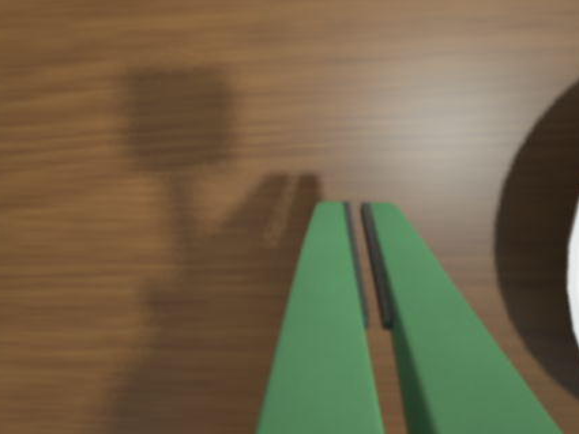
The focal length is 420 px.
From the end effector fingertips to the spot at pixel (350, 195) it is 3 inches.
